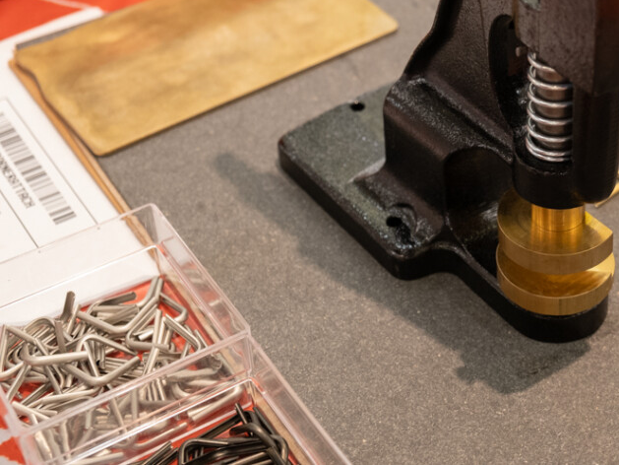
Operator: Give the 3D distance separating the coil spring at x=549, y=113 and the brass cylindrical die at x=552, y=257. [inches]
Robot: ~2.4 in
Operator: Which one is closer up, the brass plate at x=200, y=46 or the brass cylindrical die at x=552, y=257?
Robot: the brass cylindrical die
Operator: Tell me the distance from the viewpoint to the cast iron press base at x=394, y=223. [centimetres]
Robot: ~63.3 cm
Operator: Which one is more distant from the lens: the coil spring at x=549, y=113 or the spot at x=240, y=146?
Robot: the spot at x=240, y=146
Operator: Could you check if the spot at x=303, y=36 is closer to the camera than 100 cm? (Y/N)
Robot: Y
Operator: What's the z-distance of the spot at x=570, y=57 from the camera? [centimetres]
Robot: ~51.1 cm
